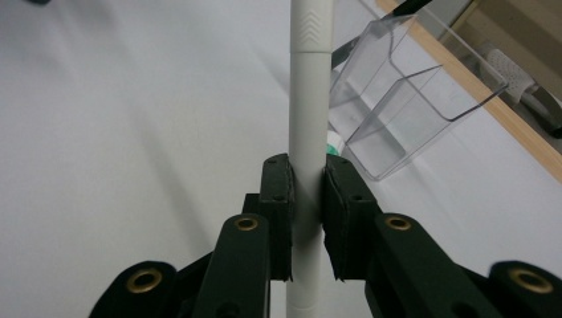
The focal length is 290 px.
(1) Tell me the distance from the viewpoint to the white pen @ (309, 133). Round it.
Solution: Roughly 8 cm
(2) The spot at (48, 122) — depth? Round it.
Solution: Roughly 20 cm
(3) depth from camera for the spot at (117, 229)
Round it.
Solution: Roughly 17 cm
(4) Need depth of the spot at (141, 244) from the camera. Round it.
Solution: Roughly 17 cm
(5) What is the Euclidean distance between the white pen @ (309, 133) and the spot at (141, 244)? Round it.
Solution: Roughly 14 cm
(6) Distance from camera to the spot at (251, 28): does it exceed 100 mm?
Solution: Yes
